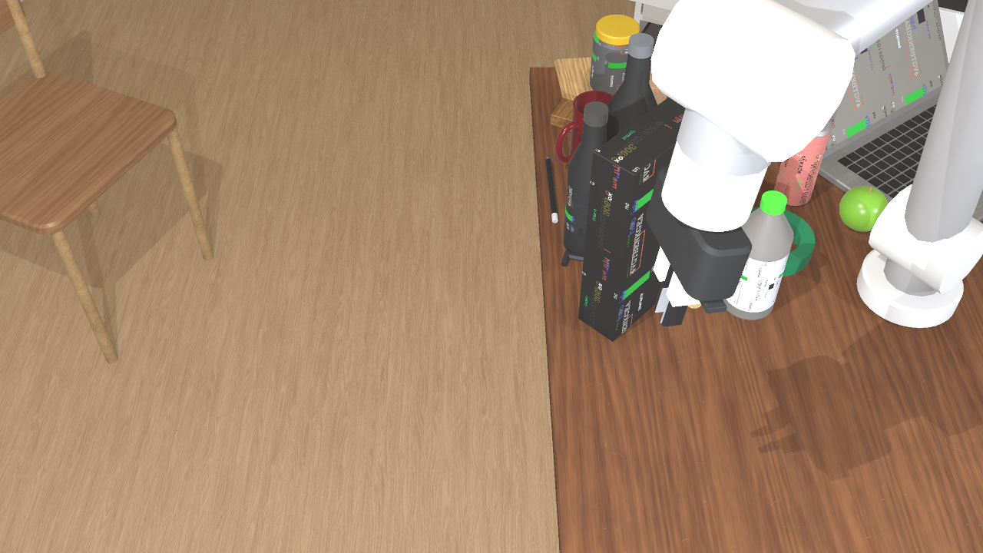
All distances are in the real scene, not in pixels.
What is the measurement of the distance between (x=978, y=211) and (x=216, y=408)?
1644mm

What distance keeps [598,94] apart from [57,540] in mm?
1469

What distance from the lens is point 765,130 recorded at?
27.24 inches

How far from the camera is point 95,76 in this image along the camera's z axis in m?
3.22

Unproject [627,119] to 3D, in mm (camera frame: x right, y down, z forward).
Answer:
(171, -198, 1282)

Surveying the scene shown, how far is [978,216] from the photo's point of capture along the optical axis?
143.6 centimetres

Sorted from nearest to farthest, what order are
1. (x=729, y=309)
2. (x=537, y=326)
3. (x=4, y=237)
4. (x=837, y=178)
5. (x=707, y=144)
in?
(x=707, y=144)
(x=729, y=309)
(x=837, y=178)
(x=537, y=326)
(x=4, y=237)

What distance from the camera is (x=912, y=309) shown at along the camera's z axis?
1287mm

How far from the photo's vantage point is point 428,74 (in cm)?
322.7

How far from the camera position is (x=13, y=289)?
2591mm

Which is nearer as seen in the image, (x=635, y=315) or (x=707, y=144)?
(x=707, y=144)

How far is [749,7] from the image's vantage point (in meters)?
0.70

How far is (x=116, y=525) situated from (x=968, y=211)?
5.724 feet

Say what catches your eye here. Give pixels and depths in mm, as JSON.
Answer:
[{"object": "bottle", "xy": [763, 259], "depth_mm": 1239}]

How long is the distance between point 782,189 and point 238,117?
204.1 centimetres

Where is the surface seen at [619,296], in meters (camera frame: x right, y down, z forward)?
(0.155, 0.025, 1.234)

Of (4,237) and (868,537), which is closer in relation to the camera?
(868,537)

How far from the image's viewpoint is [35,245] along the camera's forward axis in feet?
8.86
